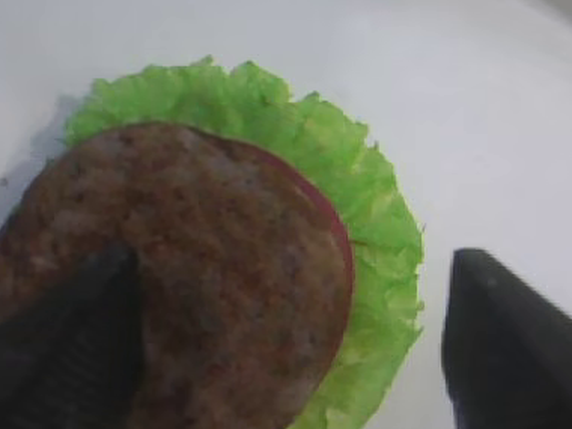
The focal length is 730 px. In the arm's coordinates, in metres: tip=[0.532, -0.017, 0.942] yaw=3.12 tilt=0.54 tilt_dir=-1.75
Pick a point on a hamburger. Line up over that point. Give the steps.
Hamburger: pixel (292, 384)
Going straight down, the gripper lands at: (262, 285)
Error right in the image: about 0.006 m
Error up in the image: about -0.024 m
Image right, in the arm's axes = (cos(yaw), sin(yaw)) = (cos(3.12), sin(3.12)) = (-1.000, 0.022)
Image up, in the arm's axes = (-sin(yaw), cos(yaw)) = (-0.022, -1.000)
Move = error right * image right + error up * image up = 0.006 * (-1.000, 0.022) + (-0.024) * (-0.022, -1.000) = (-0.005, 0.024) m
New position = tip + move = (0.532, -0.017) + (-0.005, 0.024) = (0.527, 0.007) m
Distance to move = sqrt((-0.005)^2 + 0.024^2) = 0.025 m
Lined up already (within 0.02 m)? 0.025 >= 0.02, so no
